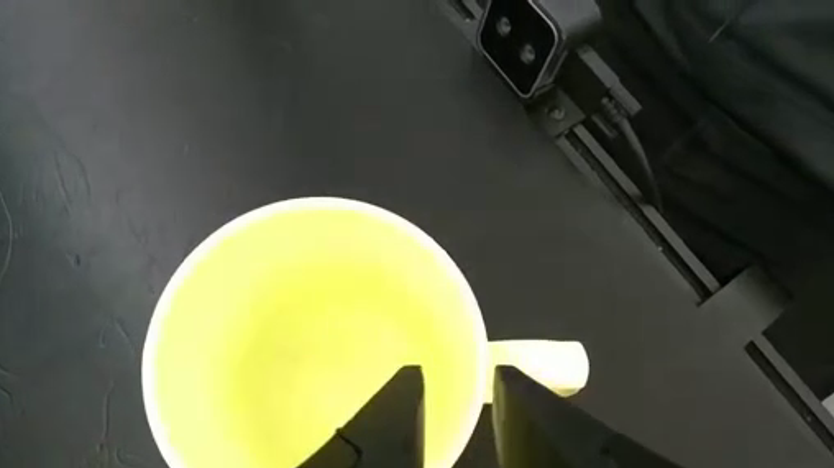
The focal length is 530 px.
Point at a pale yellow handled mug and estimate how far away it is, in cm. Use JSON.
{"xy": [317, 298], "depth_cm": 17.8}
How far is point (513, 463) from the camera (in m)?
0.090
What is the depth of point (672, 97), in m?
0.534
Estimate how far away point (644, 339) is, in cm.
23.0
